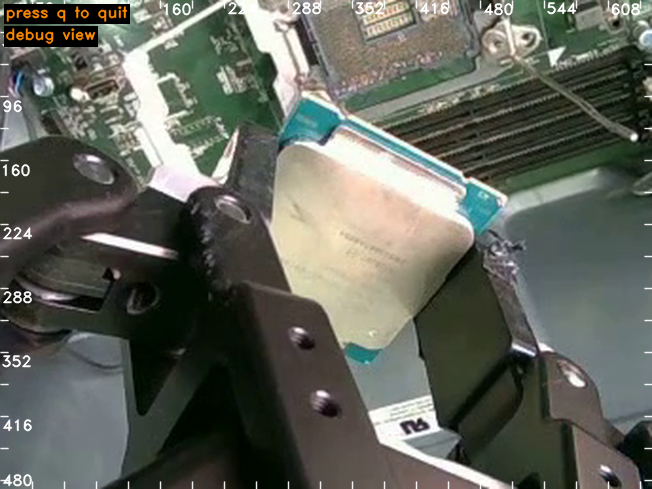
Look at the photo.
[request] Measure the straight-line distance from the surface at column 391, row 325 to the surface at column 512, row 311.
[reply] Around 3.5 cm.
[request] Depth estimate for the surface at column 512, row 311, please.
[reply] Roughly 12.9 cm from the viewpoint.
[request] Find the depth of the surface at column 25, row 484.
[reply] 28.1 cm or so.
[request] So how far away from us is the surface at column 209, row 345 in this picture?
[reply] Depth: 9.3 cm.
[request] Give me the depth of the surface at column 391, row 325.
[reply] Maybe 15.9 cm.
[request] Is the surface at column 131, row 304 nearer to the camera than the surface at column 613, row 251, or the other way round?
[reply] The surface at column 131, row 304 is closer.
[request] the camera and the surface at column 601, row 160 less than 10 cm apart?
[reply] no
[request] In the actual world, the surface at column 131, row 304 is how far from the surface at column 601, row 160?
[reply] Approximately 25.0 cm.
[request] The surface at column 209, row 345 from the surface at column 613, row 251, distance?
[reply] It comes to 22.1 cm.
